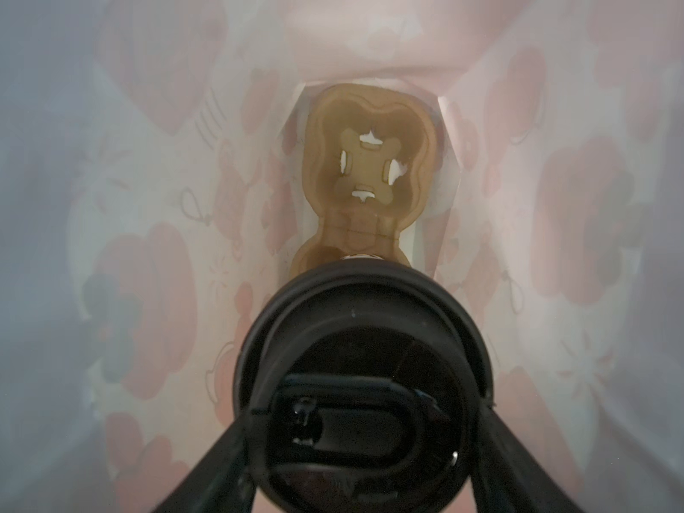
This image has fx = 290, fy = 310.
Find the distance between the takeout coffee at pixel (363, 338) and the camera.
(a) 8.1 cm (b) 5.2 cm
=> (a)
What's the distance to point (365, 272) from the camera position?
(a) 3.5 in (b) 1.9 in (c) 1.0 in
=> (a)
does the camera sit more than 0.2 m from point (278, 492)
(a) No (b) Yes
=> (a)
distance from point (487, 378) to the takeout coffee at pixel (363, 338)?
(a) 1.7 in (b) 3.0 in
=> (a)
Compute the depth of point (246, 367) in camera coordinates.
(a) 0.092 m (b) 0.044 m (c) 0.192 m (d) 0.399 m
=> (a)
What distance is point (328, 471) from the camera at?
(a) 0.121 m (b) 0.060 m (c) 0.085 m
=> (c)
